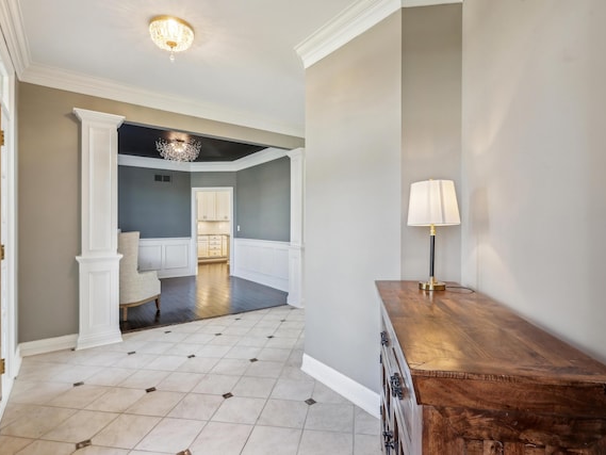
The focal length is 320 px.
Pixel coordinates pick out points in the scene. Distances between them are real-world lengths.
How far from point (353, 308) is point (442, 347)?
150 centimetres

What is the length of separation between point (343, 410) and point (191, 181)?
22.6ft

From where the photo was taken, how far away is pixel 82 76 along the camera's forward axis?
3.31 m

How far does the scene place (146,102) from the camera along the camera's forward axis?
3.72 m

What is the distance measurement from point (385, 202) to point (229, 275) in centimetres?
618

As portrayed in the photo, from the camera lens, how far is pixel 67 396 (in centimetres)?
240

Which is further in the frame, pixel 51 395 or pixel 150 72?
pixel 150 72

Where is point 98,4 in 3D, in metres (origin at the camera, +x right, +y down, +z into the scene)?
(-1.43, -1.56, 2.27)

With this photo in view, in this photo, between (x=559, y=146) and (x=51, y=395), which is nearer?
(x=559, y=146)

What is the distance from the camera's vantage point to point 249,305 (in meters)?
5.01

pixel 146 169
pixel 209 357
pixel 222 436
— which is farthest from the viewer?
pixel 146 169

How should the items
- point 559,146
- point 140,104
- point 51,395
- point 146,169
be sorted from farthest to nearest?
1. point 146,169
2. point 140,104
3. point 51,395
4. point 559,146

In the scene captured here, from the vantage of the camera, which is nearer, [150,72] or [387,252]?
[387,252]

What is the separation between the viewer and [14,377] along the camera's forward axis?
2676 mm

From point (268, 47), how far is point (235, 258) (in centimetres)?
546

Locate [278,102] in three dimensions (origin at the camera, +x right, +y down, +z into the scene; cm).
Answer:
(-30, -156, 396)

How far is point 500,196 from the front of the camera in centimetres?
143

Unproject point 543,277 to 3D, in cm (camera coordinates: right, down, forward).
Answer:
(86, 18, 109)

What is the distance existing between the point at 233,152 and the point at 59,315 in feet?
14.1

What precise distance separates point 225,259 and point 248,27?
8581 millimetres

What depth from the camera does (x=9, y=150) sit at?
275 centimetres

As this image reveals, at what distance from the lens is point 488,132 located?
1.55 metres

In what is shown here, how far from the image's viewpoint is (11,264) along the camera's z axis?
9.16ft
